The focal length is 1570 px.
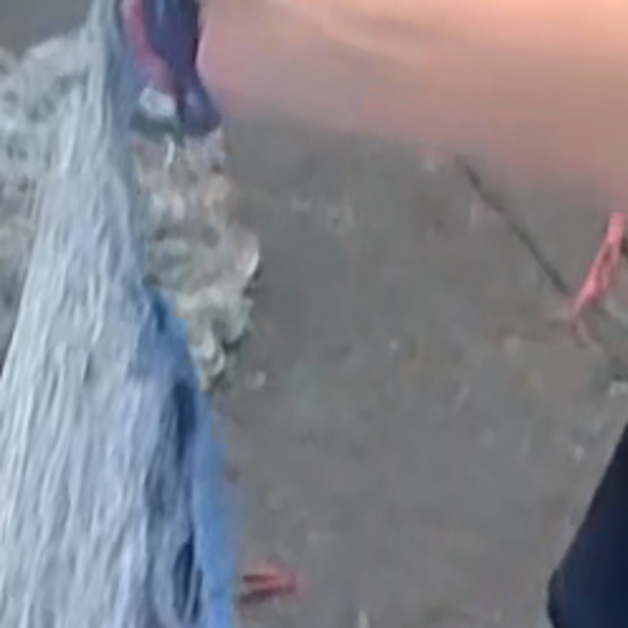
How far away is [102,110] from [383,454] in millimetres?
472

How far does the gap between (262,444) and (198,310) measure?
0.096 m

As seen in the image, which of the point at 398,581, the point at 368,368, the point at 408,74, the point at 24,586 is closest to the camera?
the point at 24,586

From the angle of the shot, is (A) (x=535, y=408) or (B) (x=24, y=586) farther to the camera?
(A) (x=535, y=408)

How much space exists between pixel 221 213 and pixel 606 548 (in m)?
0.452

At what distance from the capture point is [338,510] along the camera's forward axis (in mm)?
903

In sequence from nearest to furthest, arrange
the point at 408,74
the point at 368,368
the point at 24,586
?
the point at 24,586 → the point at 408,74 → the point at 368,368

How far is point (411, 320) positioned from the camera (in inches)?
38.51

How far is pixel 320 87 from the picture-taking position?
0.452 m

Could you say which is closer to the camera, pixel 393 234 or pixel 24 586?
pixel 24 586

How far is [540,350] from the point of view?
0.953 meters

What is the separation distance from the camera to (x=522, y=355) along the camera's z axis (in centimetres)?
95.6

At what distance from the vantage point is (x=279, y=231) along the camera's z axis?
3.269 feet

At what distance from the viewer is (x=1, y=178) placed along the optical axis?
3.230ft

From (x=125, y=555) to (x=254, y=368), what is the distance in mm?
476

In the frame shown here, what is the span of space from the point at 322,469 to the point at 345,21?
0.517 m

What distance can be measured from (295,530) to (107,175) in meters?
0.447

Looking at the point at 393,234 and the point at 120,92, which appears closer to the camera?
the point at 120,92

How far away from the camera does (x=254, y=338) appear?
962mm

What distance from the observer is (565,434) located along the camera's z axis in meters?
0.911

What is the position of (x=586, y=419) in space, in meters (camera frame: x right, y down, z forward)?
(0.155, 0.060, 0.907)

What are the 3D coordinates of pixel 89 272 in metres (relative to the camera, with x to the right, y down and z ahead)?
(-0.064, -0.012, 0.452)

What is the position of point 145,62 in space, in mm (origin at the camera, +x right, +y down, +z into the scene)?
(-55, -83, 510)
